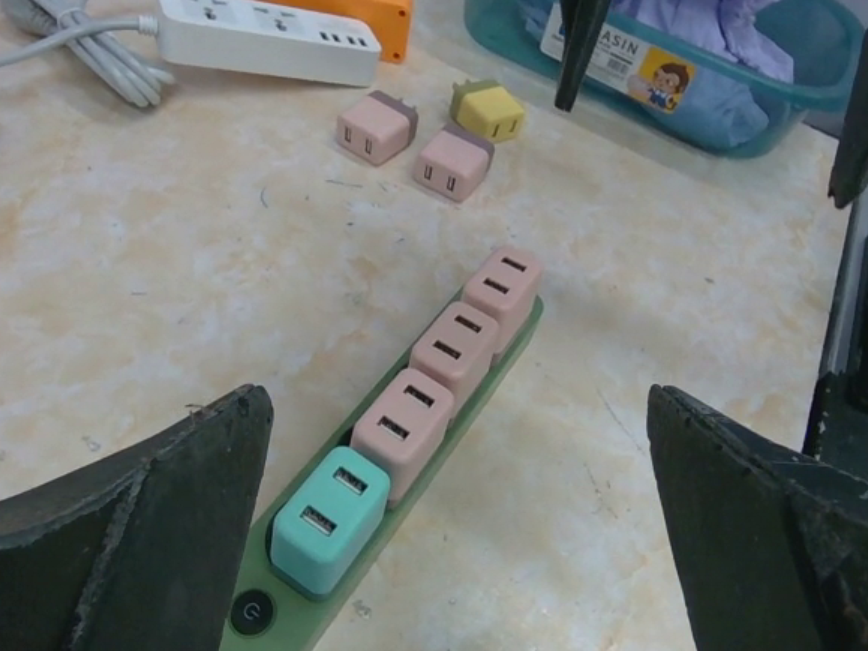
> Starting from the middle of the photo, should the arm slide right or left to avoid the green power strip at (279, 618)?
Right.
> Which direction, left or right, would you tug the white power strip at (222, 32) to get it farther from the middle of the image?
Left.
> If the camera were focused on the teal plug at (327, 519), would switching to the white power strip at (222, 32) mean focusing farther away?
Yes.
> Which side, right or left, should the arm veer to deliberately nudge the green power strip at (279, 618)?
Left.
